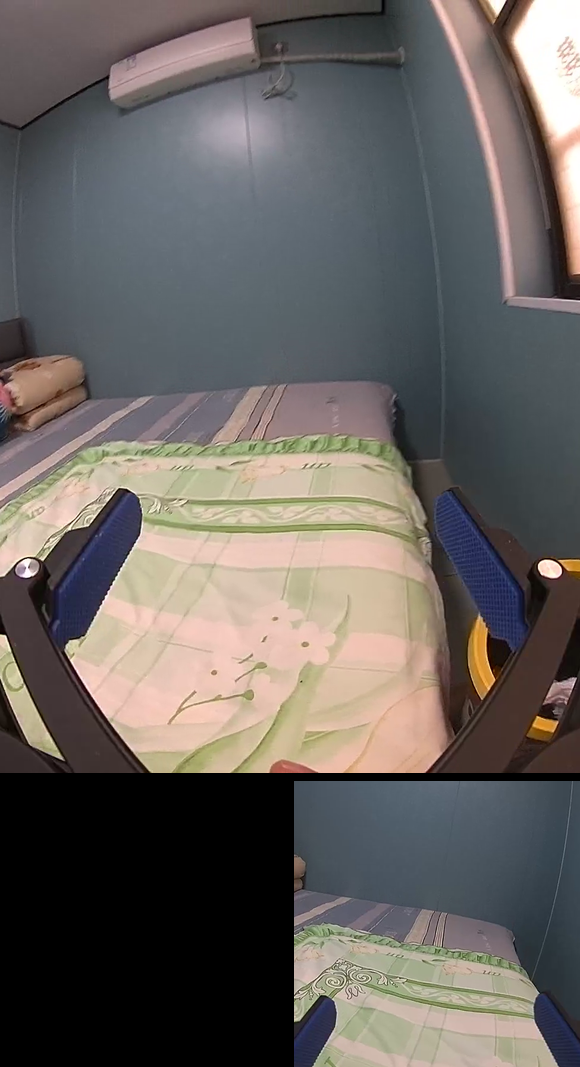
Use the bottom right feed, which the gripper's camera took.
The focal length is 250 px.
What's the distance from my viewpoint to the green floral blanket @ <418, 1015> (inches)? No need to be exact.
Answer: 23 inches
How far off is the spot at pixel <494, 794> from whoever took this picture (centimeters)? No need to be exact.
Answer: 161 centimeters
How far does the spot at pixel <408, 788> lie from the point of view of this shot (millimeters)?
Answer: 1685 millimeters
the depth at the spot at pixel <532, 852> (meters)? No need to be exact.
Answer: 1.67 meters
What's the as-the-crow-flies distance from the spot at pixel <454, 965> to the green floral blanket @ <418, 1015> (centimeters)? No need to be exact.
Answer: 31 centimeters
